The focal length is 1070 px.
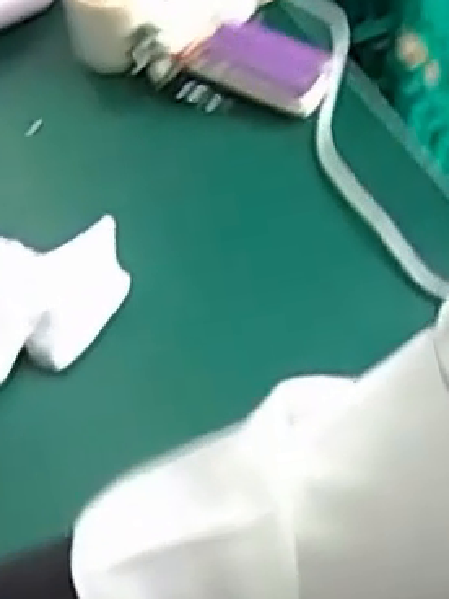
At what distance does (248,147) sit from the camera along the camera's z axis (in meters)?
0.601

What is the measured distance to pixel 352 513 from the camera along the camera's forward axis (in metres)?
0.335

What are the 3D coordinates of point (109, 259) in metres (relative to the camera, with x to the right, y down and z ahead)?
(-0.058, -0.020, 0.542)

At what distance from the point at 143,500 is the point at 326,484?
57mm

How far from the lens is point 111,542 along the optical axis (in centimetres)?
33.6

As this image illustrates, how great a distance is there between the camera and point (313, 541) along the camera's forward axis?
0.335 m

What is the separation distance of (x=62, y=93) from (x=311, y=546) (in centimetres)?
37.3

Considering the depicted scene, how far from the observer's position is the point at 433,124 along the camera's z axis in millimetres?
768

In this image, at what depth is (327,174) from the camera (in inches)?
22.98

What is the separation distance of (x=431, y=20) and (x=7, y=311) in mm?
367

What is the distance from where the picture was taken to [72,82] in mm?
632

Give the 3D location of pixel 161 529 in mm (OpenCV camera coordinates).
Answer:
(-20, 71, 337)

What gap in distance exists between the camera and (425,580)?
0.340 meters

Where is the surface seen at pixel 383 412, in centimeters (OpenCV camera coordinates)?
(4.9, 3.5, 34.9)

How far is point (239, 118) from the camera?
2.015ft

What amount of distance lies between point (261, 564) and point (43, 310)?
22.1cm
